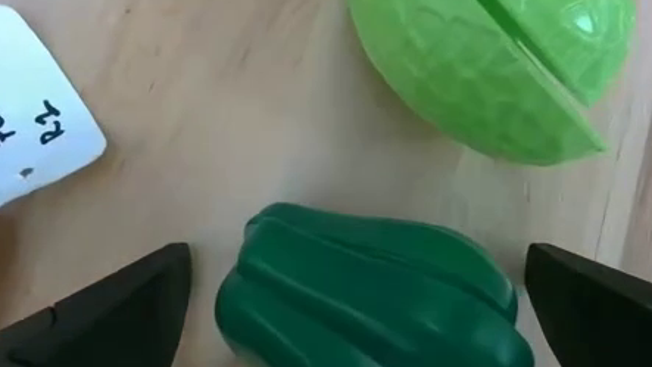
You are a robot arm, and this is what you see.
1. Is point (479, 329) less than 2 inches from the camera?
no
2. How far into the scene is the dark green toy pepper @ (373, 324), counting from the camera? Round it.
3 inches
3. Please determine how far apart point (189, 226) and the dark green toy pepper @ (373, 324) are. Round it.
2 inches
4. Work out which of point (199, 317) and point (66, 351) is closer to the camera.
point (66, 351)
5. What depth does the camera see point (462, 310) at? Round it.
3 inches
